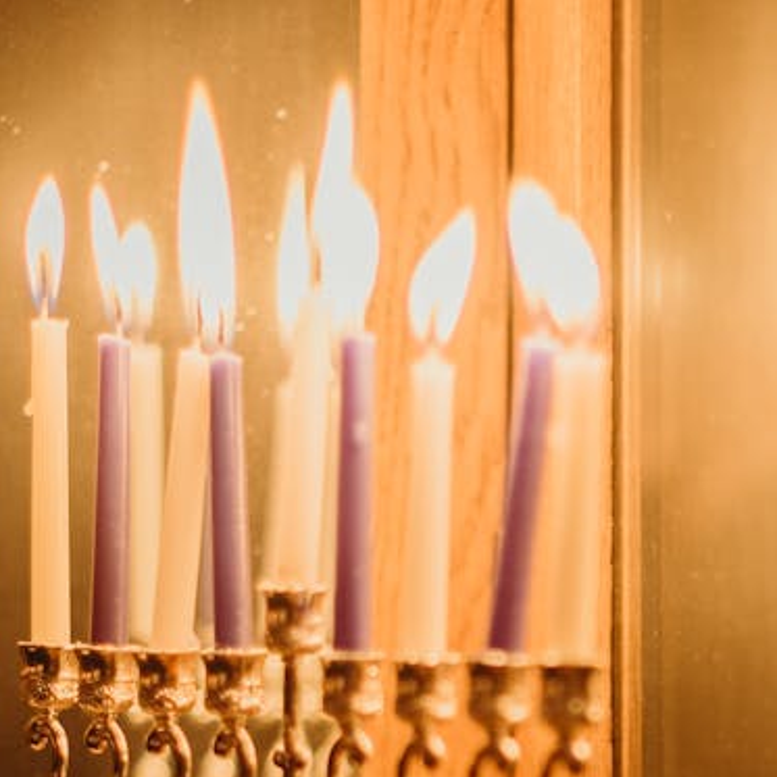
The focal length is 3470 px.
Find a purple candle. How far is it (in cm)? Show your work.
Location: (523, 498)
Opposite edges: (505, 650), (542, 338)
Size in the image = √((542 - 505)² + (650 - 338)²) = 314 px
Physical size ≈ 7.9 cm
Distance = focal length · physical size / size in the image = 3470 · 7.9 / 314 = 87.3 cm
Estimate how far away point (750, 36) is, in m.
1.153
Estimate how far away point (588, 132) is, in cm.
107.2
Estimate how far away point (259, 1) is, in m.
1.169
